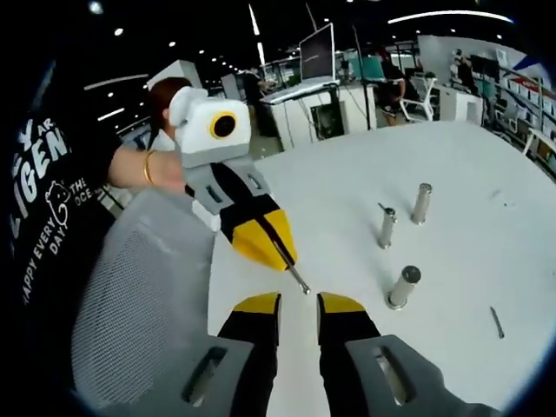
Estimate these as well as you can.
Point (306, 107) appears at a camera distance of 1697 millimeters.
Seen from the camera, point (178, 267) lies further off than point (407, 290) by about 139 millimeters.
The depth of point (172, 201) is 308 millimeters.
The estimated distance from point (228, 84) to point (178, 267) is 4692 millimeters.
